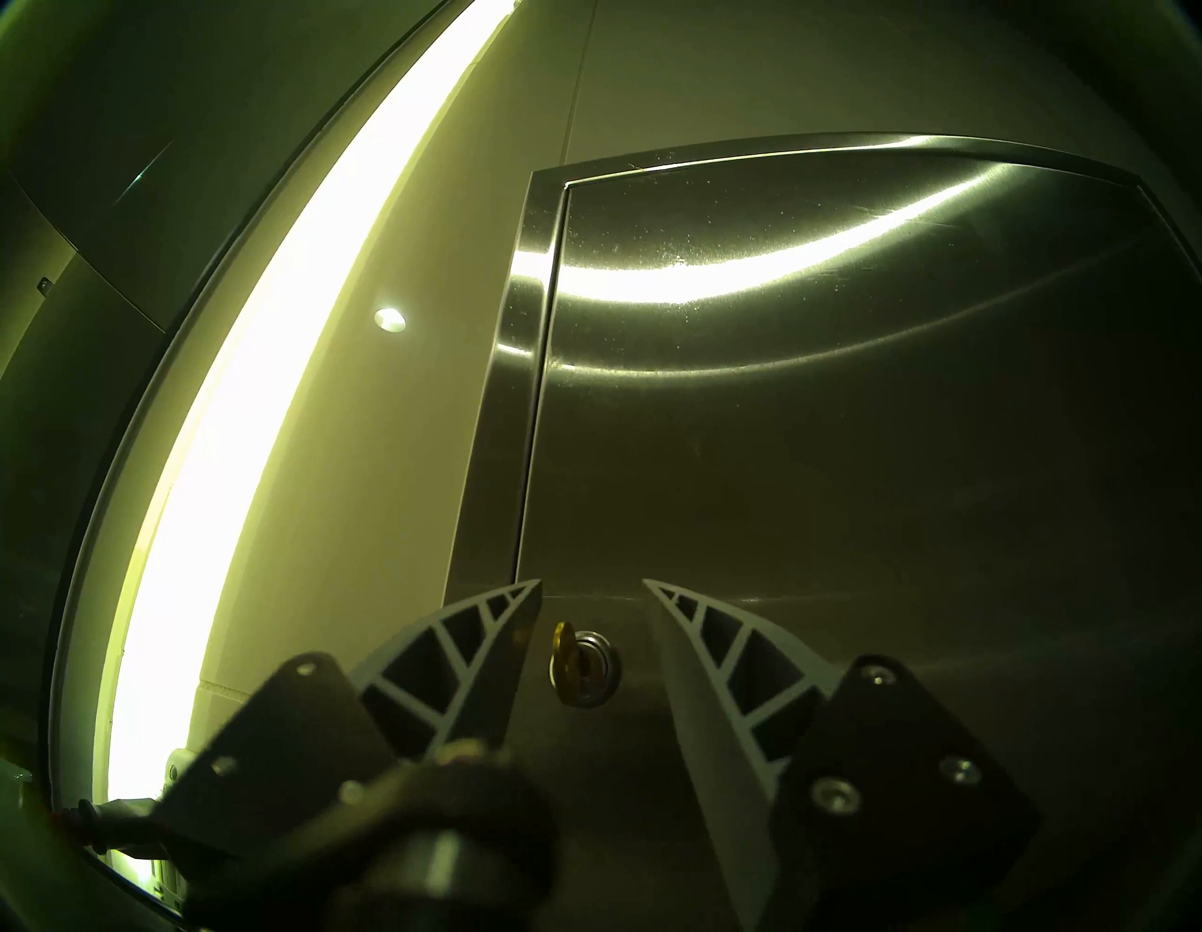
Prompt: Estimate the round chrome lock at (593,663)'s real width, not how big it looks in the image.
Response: 2.2 centimetres

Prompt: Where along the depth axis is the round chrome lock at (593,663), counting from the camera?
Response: 13.5 centimetres

